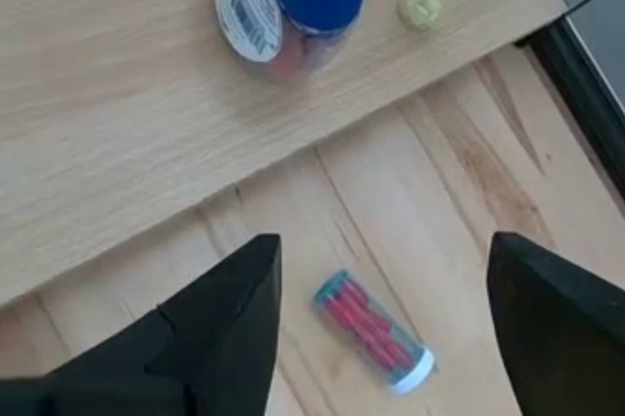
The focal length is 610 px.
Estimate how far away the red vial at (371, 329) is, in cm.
28.8
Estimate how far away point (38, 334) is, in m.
0.260
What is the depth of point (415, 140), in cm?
35.2
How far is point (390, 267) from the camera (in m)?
0.325
